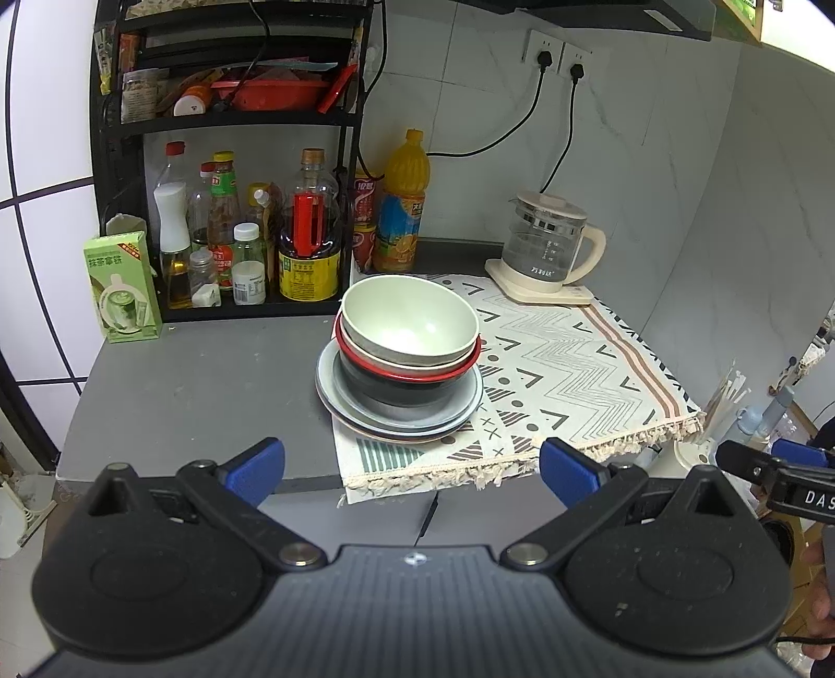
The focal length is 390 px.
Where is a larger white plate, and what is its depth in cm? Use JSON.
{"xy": [442, 418], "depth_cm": 41.6}
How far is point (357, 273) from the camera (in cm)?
68.2
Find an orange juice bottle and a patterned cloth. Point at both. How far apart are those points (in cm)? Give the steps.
Orange juice bottle: pixel (407, 170), depth ≈ 62.0 cm
Patterned cloth: pixel (569, 373), depth ≈ 58.7 cm
Gap in the image plane ≈ 43.1 cm
Depth gap = 62.0 − 58.7 = 3.3 cm
Total distance = √(gap in the image plane² + depth gap²) = √(43.1² + 3.3²) = 43.2 cm
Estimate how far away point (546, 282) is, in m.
0.72
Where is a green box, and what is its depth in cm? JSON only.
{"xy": [117, 259], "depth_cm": 39.7}
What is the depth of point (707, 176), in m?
0.89
